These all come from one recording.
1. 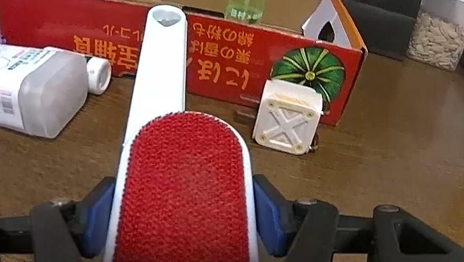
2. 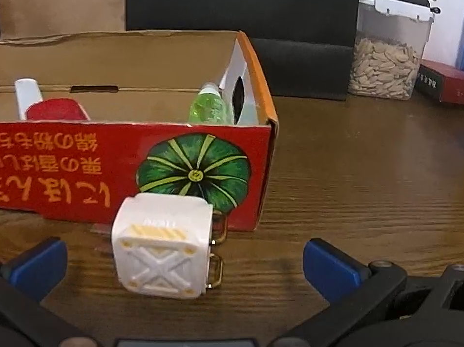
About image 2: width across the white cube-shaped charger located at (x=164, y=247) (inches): 1.7
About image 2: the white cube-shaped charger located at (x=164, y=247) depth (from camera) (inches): 6.0
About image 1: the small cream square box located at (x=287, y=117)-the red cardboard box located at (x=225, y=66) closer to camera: small cream square box
